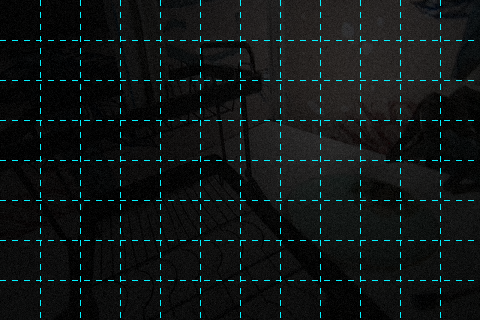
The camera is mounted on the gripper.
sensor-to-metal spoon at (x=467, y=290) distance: 26.7 cm
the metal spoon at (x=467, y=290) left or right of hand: right
